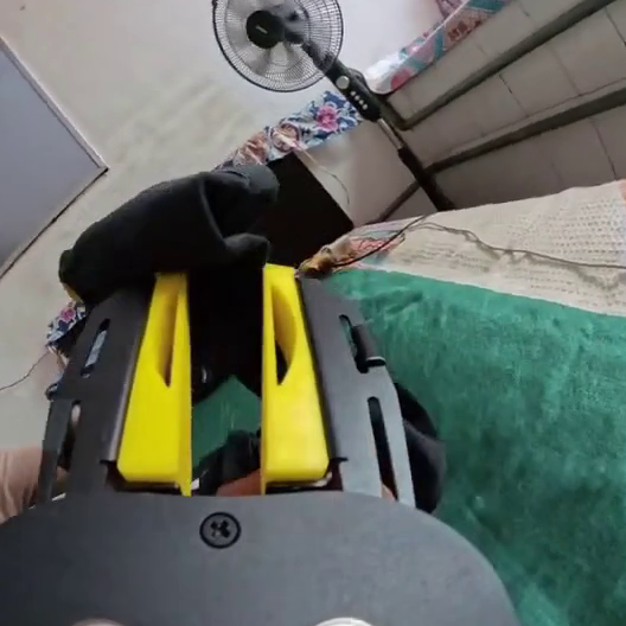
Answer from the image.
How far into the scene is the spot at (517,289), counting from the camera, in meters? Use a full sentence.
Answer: From where the picture was taken, the spot at (517,289) is about 0.416 meters away.
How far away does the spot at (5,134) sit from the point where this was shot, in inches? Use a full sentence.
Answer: The camera is separated from the spot at (5,134) by 41.3 inches.
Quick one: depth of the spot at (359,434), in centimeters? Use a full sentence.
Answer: The spot at (359,434) has a depth from the camera of 7.1 centimeters.
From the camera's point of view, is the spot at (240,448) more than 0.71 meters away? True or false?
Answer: false
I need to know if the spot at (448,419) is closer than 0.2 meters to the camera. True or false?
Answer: false
